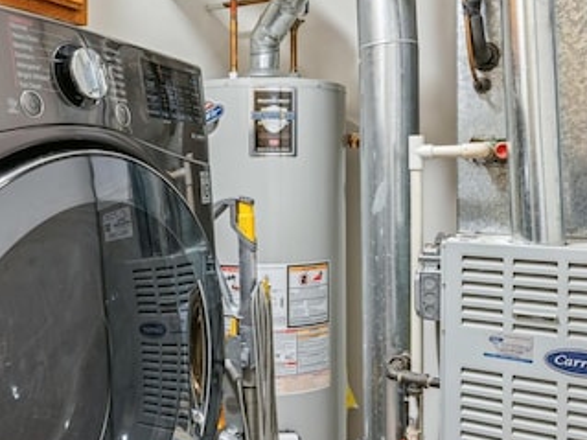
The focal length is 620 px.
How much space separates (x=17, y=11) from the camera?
2.25ft

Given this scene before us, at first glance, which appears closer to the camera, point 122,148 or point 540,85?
point 122,148

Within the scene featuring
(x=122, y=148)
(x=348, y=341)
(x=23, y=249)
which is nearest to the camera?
(x=23, y=249)

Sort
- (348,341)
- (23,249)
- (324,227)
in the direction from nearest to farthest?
1. (23,249)
2. (324,227)
3. (348,341)

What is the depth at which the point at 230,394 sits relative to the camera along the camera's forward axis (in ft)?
3.66

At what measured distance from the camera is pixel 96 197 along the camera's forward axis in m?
0.77

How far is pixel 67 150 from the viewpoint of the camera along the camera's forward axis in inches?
28.6

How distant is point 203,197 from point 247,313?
29 centimetres

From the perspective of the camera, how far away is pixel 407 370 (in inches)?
56.4

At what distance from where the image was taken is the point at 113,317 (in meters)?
0.84

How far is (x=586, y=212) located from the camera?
4.19ft

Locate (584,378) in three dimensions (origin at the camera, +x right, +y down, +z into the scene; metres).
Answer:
(0.48, 0.26, 1.11)

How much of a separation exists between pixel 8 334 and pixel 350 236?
153 centimetres

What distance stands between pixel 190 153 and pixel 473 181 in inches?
27.3

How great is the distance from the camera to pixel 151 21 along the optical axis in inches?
73.6

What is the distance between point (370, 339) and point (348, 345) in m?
0.67

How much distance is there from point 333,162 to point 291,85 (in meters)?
0.26

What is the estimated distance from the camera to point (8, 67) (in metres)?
0.66

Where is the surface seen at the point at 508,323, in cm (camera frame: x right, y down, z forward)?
(38, 18, 116)

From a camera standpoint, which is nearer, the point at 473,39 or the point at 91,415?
the point at 91,415

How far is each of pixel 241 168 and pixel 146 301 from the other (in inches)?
34.5

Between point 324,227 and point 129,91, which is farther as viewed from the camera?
point 324,227

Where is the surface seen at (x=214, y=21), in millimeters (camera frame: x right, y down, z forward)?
(-284, -707, 2154)
